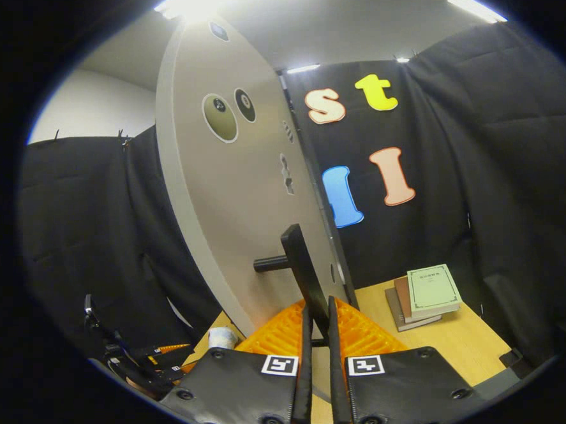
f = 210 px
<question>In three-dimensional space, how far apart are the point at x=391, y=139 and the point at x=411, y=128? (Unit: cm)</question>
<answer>Roughly 11.3 cm.</answer>
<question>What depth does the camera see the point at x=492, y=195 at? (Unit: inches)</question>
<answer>Roughly 17.2 in.</answer>
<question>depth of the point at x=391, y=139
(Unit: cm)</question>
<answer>Roughly 67.8 cm.</answer>
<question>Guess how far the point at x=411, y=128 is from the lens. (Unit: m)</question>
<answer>Roughly 0.642 m.</answer>
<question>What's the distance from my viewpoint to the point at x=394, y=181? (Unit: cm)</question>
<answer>Roughly 68.6 cm.</answer>
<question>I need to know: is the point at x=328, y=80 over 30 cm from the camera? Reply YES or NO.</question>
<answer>YES.</answer>
